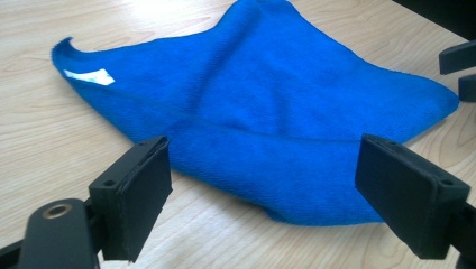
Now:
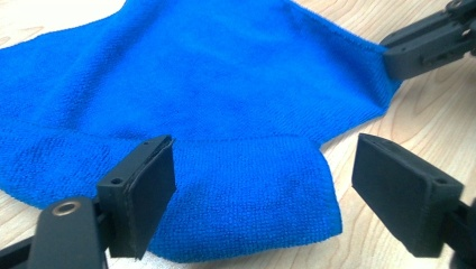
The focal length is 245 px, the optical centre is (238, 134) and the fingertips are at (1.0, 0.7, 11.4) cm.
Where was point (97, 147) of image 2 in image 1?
[218, 132]
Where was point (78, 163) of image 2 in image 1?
[207, 141]
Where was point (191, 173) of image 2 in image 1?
[296, 160]
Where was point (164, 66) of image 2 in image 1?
[254, 77]
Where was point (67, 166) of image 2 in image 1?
[200, 143]
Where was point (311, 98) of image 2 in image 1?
[377, 114]
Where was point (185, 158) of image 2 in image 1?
[289, 149]
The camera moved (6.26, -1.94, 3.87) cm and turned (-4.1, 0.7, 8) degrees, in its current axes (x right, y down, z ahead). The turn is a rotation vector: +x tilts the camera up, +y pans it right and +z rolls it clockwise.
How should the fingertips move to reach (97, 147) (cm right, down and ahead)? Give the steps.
Match in image 1: (218, 132)
Lens distortion: small
Corrected for the turn = (218, 132) rotated by (4.1, -0.7, -8) degrees = (214, 118)
Parallax in x = 214 - 97 = 117 px
Pixels from centre = 214 - 238 = -24 px
Depth = (focal length · move right - pixels from centre · move ahead) / parallax = (245 · 6.26 - (-24) · 3.87) / 117 = (1533.7 - (-92.88)) / 117 = 1626.58 / 117 = 13.9 cm
Right of the camera = (x - centre x) · depth / focal length = (97 - 238) · 13.9 / 245 = -8.0 cm
Down from the camera = (y - centre y) · depth / focal length = (147 - 134) · 13.9 / 245 = 0.7 cm
Offset = (right, down, depth) - fingertips = (-8.0, 0.7, 13.9) - (1.0, 0.7, 11.4) = (-9.0, 0.0, 2.5) cm
Between the fingers? no
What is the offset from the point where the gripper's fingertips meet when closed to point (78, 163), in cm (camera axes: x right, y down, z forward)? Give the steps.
Match in image 1: (207, 141)
Lens distortion: small
Corrected for the turn = (207, 141) rotated by (4.1, -0.7, -8) degrees = (204, 128)
Parallax in x = 204 - 78 = 126 px
Pixels from centre = 204 - 238 = -34 px
Depth = (focal length · move right - pixels from centre · move ahead) / parallax = (245 · 6.26 - (-34) · 3.87) / 126 = (1533.7 - (-131.58)) / 126 = 1665.28 / 126 = 13.2 cm
Right of the camera = (x - centre x) · depth / focal length = (78 - 238) · 13.2 / 245 = -8.6 cm
Down from the camera = (y - centre y) · depth / focal length = (163 - 134) · 13.2 / 245 = 1.6 cm
Offset = (right, down, depth) - fingertips = (-8.6, 1.6, 13.2) - (1.0, 0.7, 11.4) = (-9.6, 0.9, 1.8) cm
Between the fingers? no
